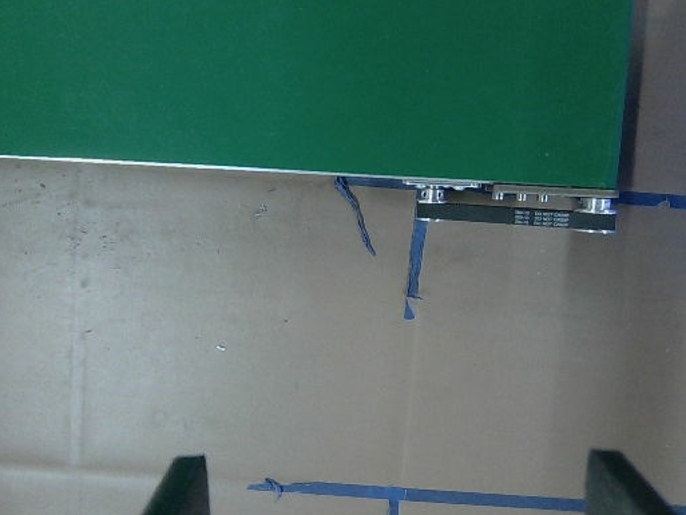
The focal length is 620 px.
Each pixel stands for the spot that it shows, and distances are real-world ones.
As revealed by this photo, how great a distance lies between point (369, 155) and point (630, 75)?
0.695ft

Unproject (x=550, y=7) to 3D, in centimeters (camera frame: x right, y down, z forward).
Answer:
(12.5, -15.1, 36.7)

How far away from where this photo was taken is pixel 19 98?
378 mm

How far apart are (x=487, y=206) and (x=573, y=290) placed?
117mm

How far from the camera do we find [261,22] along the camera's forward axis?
37.0 centimetres

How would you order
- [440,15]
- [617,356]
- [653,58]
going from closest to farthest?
[440,15], [653,58], [617,356]

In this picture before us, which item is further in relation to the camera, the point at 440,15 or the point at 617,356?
the point at 617,356

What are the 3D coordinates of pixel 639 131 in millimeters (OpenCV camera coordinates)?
(216, -92, 444)

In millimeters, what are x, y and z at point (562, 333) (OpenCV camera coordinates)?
(165, 57, 465)

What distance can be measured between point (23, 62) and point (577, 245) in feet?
1.29

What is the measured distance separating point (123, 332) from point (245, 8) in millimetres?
252

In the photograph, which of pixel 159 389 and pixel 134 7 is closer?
pixel 134 7

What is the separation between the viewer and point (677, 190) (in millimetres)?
449

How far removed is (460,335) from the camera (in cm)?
46.6

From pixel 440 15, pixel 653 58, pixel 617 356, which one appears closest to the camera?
pixel 440 15

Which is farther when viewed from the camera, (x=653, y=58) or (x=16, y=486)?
(x=16, y=486)

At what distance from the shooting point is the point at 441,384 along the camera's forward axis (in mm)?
472

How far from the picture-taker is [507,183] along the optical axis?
14.98 inches

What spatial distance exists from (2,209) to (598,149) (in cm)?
41.8

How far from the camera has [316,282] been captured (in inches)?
18.21

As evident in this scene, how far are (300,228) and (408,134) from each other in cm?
12.0

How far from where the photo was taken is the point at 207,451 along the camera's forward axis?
0.48 metres

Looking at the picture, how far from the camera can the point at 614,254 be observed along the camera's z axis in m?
0.46
